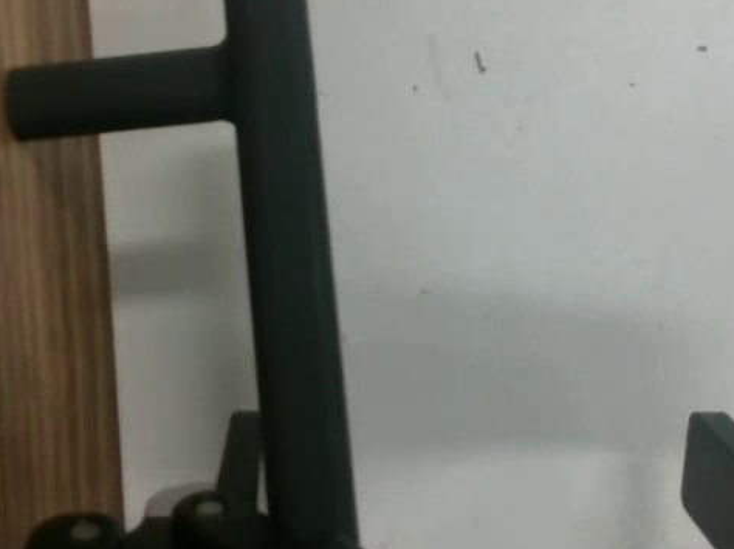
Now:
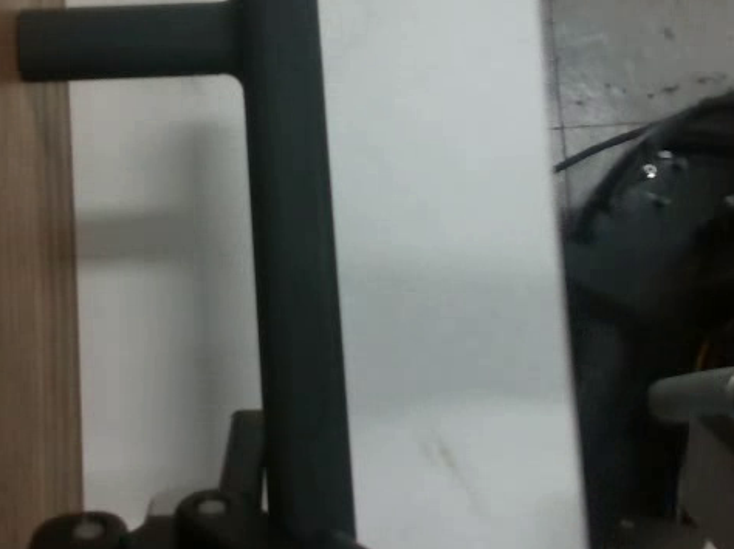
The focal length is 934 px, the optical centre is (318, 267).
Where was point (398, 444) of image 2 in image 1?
out of view
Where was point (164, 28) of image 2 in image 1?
moved
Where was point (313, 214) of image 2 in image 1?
moved
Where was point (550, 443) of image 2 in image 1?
out of view
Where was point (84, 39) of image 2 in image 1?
moved
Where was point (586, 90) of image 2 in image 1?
out of view
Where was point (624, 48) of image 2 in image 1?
out of view
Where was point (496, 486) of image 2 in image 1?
out of view
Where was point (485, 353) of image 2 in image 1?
out of view
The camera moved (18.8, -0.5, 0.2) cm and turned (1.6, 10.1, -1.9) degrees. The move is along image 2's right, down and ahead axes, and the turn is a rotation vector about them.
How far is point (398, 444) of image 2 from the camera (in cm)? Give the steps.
Same point in image 1: out of view, so can't triangulate
Depth by eye ≈ 24.4 cm
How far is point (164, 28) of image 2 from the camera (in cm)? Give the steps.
Same point in image 1: it moved, so can't triangulate
Depth by eye ≈ 14.1 cm
